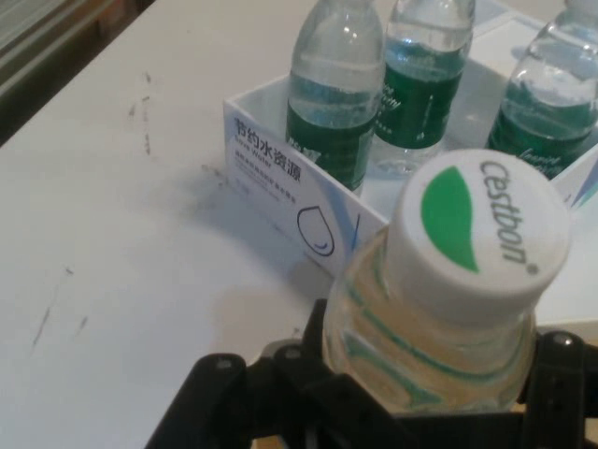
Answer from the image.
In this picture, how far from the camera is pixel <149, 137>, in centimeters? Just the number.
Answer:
48.2
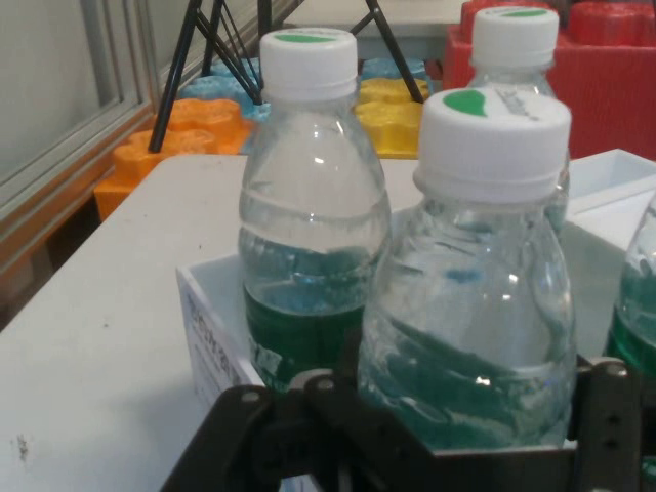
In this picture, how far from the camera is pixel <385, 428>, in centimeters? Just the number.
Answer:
11.5
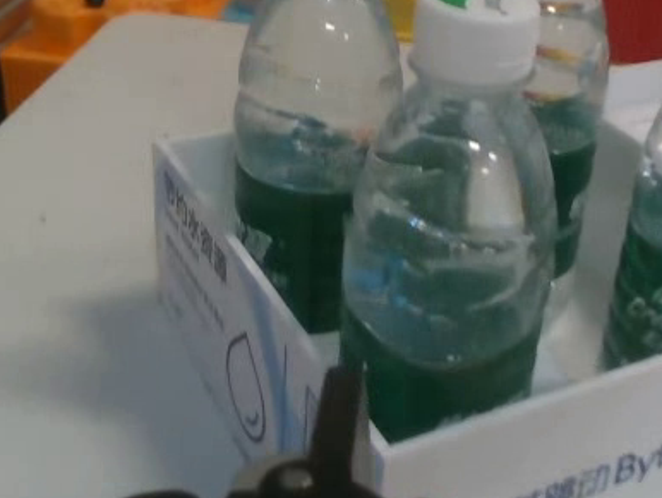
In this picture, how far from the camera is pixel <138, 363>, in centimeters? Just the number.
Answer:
42.4
